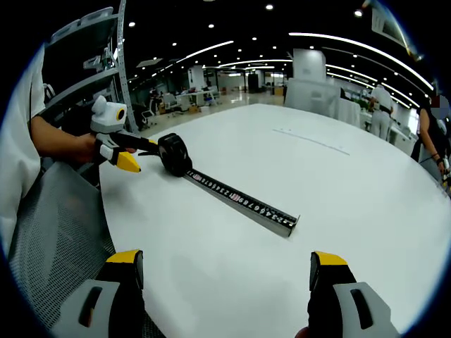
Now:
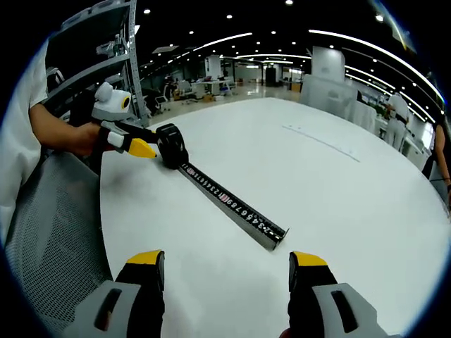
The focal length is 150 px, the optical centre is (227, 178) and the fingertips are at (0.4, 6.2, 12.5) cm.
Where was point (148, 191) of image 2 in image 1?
[154, 198]
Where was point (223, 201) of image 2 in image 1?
[234, 200]
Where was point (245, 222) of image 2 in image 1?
[259, 216]
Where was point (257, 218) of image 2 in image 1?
[269, 211]
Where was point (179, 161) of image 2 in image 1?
[184, 169]
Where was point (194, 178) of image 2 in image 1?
[202, 183]
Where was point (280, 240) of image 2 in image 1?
[294, 226]
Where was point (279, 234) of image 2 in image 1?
[292, 221]
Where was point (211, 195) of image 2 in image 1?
[222, 196]
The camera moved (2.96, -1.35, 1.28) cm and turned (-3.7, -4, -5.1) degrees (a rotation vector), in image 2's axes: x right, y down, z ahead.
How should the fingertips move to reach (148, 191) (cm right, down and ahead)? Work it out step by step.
Match in image 1: (154, 198)
Lens distortion: too large to triangulate
Depth by eye ≈ 24.5 cm
Right of the camera ≈ -14.5 cm
Down from the camera ≈ 2.3 cm
Offset = (right, down, depth) - fingertips = (-14.5, 2.3, 24.5) - (0.4, 6.2, 12.5) = (-14.9, -3.9, 12.0) cm
Between the fingers? no
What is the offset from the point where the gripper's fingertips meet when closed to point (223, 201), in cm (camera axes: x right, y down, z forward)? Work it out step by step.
Match in image 1: (234, 200)
Lens distortion: small
Without the rotation = (234, 200) rotated by (3.7, 4, 5.1) degrees = (243, 191)
Disparity in x = 243 - 223 = 20 px
Pixels from centre = 243 - 227 = 16 px
Depth = (focal length · move right - pixels from centre · move ahead) / disparity = (150 · 2.96 - 16 · 1.28) / 20 = (444 - 20.48) / 20 = 423.52 / 20 = 21.2 cm
Right of the camera = (x - centre x) · depth / focal length = (223 - 227) · 21.2 / 150 = -0.6 cm
Down from the camera = (y - centre y) · depth / focal length = (201 - 178) · 21.2 / 150 = 3.3 cm
Offset = (right, down, depth) - fingertips = (-0.6, 3.3, 21.2) - (0.4, 6.2, 12.5) = (-1.0, -2.9, 8.7) cm
Between the fingers? no
